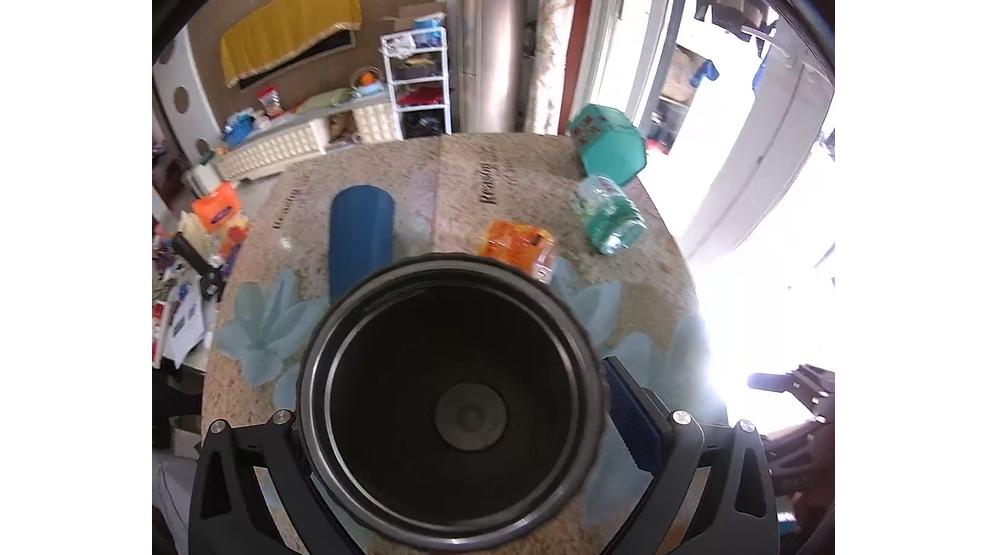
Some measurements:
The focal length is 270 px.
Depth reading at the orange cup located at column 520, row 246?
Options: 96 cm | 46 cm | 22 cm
22 cm
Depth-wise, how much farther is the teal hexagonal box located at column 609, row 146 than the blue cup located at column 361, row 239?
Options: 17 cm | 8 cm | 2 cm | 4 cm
8 cm
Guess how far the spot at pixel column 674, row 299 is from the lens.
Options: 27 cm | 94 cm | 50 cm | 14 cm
27 cm
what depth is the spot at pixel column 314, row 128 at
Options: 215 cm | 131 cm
131 cm
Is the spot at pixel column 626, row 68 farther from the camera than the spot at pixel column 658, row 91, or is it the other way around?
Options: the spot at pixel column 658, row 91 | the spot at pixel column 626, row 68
the spot at pixel column 626, row 68
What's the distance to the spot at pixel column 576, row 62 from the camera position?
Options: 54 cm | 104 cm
104 cm
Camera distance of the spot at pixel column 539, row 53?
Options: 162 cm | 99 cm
99 cm
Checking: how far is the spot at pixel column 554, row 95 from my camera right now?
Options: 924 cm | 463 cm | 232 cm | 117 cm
117 cm
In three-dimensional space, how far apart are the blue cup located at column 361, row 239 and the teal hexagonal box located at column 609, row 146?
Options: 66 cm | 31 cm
31 cm
